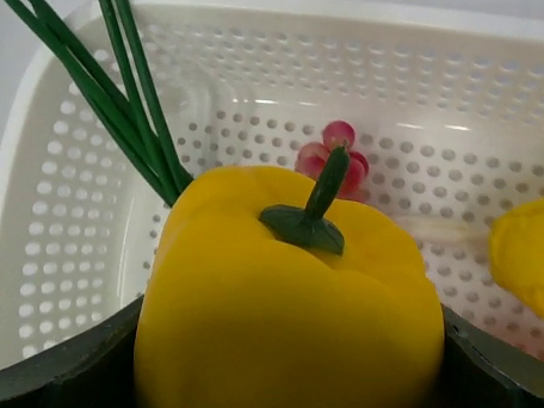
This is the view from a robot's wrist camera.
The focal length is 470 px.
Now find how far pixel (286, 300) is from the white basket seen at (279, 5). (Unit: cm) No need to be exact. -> 16 cm
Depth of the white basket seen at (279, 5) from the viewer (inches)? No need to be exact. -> 8 in
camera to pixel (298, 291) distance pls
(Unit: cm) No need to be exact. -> 9 cm
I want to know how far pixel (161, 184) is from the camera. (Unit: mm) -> 274 mm
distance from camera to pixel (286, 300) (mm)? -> 89 mm
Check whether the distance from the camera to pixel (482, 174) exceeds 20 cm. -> yes
